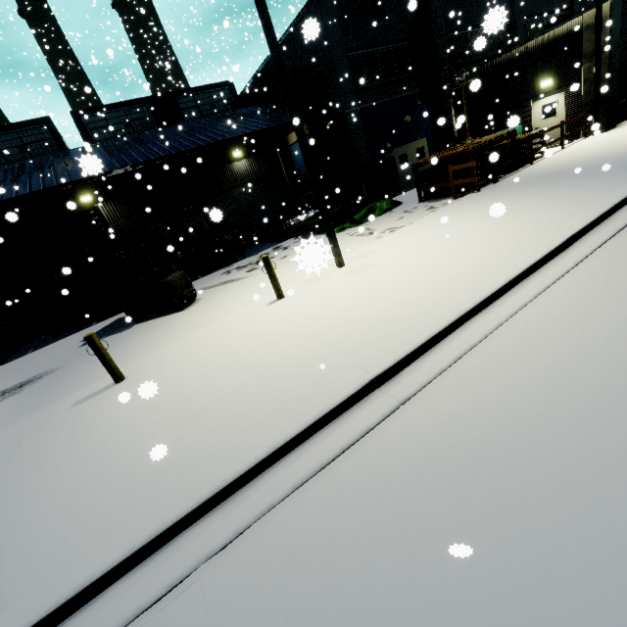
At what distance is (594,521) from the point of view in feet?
7.23

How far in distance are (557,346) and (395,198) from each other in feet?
54.7

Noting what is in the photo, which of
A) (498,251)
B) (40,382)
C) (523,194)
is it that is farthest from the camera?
(523,194)

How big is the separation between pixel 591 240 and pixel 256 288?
335 inches

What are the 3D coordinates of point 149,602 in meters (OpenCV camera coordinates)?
(-1.39, 2.44, 2.65)

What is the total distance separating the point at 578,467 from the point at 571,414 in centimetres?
60

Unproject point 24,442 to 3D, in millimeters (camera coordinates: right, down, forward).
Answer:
(-5144, 2297, 5590)

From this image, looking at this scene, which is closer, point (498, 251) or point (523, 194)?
point (498, 251)

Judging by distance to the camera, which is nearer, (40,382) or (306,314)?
(306,314)

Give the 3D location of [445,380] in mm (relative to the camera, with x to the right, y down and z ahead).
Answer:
(1653, 842, 3932)

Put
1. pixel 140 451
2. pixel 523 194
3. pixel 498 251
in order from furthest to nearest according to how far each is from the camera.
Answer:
pixel 523 194 > pixel 498 251 > pixel 140 451

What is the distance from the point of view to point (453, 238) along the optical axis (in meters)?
7.99

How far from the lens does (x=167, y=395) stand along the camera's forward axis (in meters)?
5.41

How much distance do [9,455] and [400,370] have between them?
6663 mm

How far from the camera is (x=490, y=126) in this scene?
18.8m

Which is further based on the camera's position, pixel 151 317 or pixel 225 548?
pixel 151 317

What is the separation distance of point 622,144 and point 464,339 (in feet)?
42.8

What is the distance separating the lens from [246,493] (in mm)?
3281

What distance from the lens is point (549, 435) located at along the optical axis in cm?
288

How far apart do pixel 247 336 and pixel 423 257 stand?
449cm

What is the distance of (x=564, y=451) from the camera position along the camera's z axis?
270 cm

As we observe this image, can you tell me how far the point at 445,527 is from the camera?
2473 millimetres

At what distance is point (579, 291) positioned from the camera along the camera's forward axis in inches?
184
